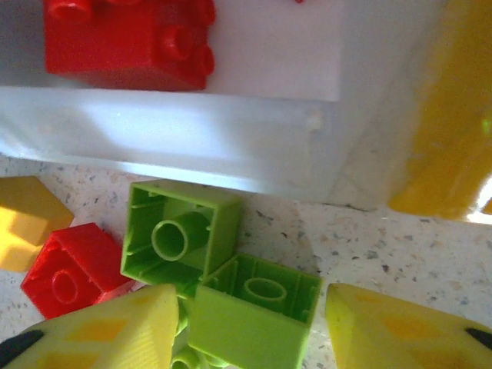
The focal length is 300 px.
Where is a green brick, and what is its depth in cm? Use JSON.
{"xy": [181, 228], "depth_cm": 9.2}
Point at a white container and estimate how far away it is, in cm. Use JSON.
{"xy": [318, 63], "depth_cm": 9.4}
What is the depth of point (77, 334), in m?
0.064
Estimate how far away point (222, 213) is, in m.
0.092
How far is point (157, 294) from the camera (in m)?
0.081
